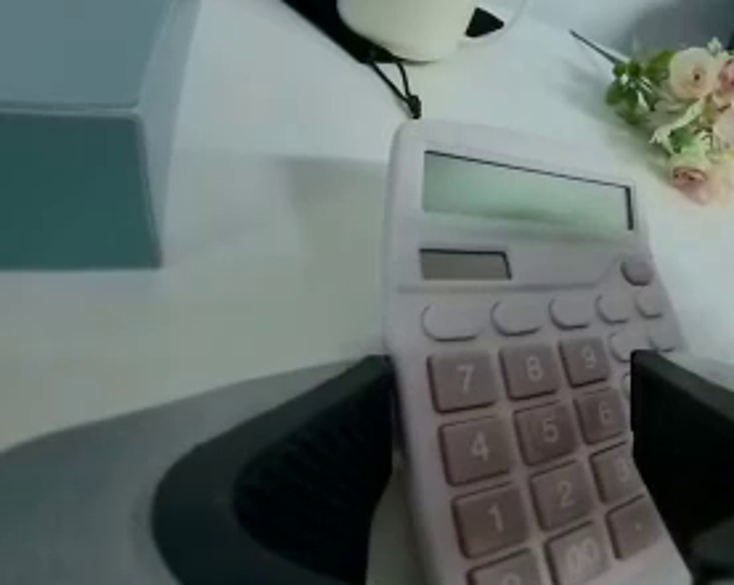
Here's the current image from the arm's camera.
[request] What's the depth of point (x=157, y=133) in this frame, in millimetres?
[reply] approx. 104 mm
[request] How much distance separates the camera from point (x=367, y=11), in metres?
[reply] approx. 0.194 m
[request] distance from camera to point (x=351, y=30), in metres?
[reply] approx. 0.212 m
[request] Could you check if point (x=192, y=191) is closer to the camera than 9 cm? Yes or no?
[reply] no
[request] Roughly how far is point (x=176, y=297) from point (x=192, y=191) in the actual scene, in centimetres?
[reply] approx. 3.9 cm
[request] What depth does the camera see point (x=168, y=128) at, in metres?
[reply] approx. 0.128 m
